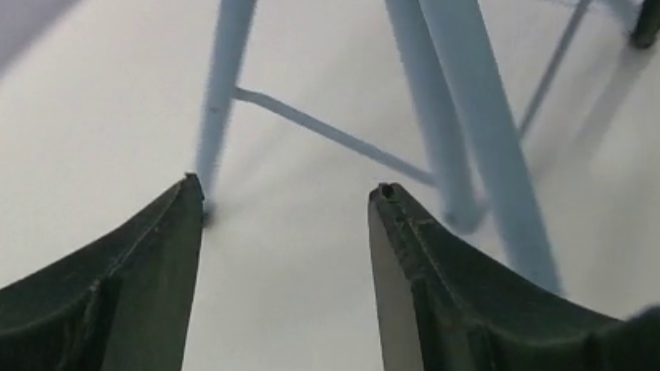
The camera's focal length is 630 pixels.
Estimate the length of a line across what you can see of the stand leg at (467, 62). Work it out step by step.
Physical size ≈ 1.3 cm
Edge pixels: (445, 71), (493, 54)
Apparent size = √((493 − 445)² + (71 − 54)²) = 51 px
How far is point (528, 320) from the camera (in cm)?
6.9
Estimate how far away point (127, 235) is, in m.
0.107
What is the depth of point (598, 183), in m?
0.360
